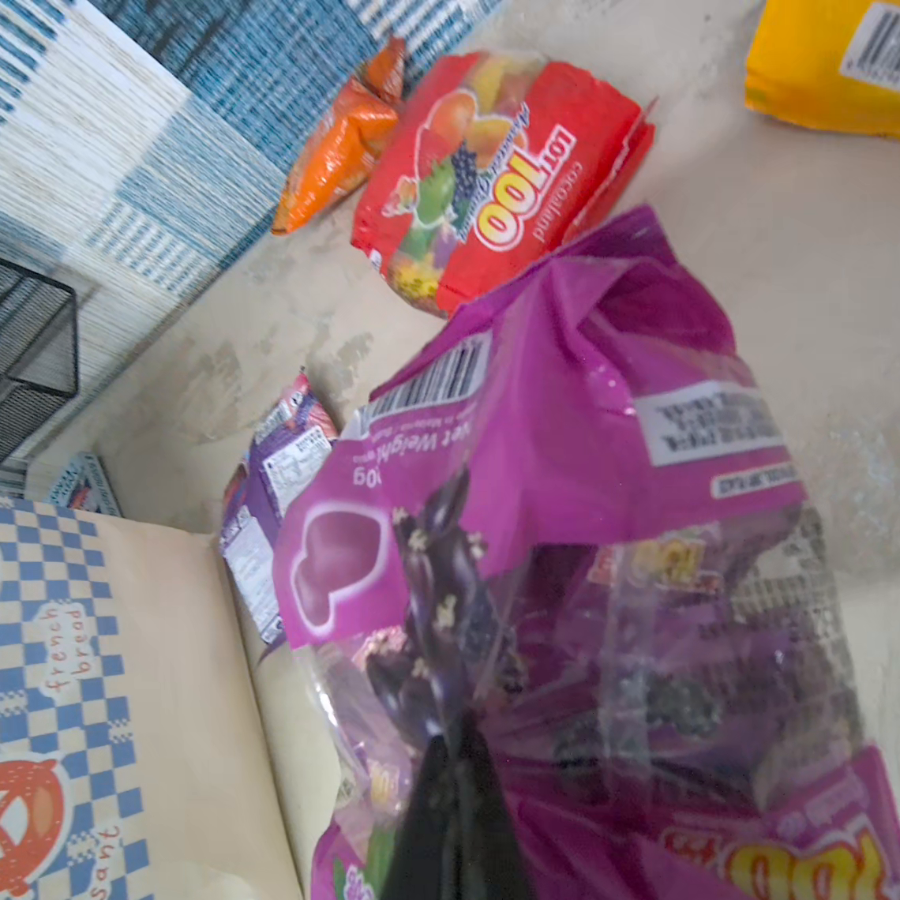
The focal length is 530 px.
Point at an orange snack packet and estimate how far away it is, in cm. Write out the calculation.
Position in the image: (354, 129)
Edge pixels: (296, 229), (403, 46)
Size in pixels = sqrt((403 - 296)^2 + (229 - 46)^2) = 212 px
Actual size: about 16.7 cm
Distance = focal length * actual size / size in pixels = 530 * 16.7 / 212 = 41.8 cm
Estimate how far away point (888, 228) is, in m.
0.233
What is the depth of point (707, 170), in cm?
28.5
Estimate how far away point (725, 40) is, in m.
0.296
